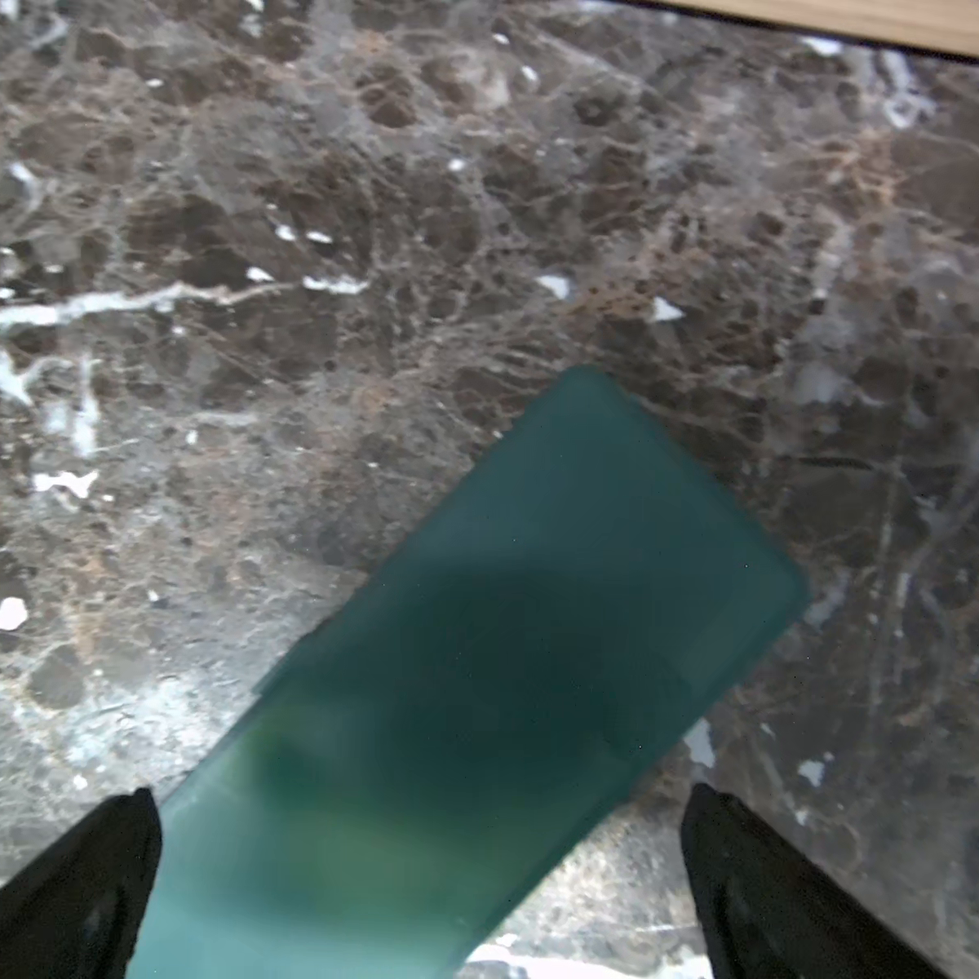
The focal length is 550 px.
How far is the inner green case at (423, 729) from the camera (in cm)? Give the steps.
Actual size ~ 8.1 cm
Edges: (318, 626), (558, 861)
Size in pixels = sqrt((558 - 318)**2 + (861 - 626)**2) = 336 px
Depth = focal length * actual size / size in pixels = 550 * 8.1 / 336 = 13.3 cm
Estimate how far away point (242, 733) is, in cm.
14.5
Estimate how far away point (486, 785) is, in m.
0.14
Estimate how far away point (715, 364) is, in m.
0.14
